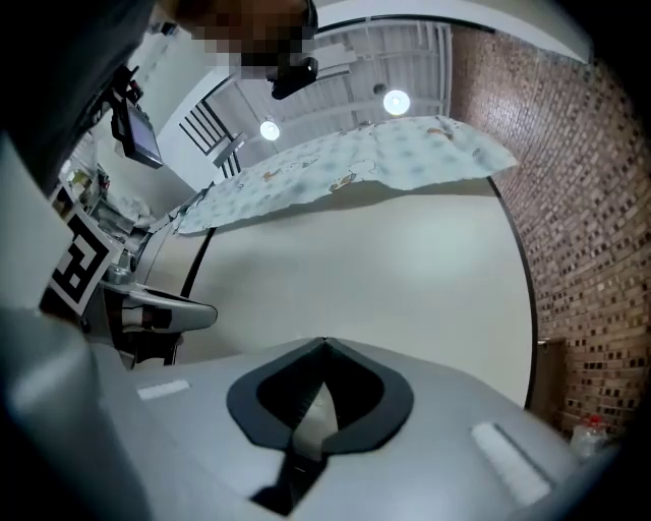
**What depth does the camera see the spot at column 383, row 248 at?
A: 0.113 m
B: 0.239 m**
B

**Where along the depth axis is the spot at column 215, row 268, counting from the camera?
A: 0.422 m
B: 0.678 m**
A

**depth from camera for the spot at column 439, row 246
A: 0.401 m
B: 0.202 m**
B

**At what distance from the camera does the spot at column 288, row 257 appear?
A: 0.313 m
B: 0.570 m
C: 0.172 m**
A

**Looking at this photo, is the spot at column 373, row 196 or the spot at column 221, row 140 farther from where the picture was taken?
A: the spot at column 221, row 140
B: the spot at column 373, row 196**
A

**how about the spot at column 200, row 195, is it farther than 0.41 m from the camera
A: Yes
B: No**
A

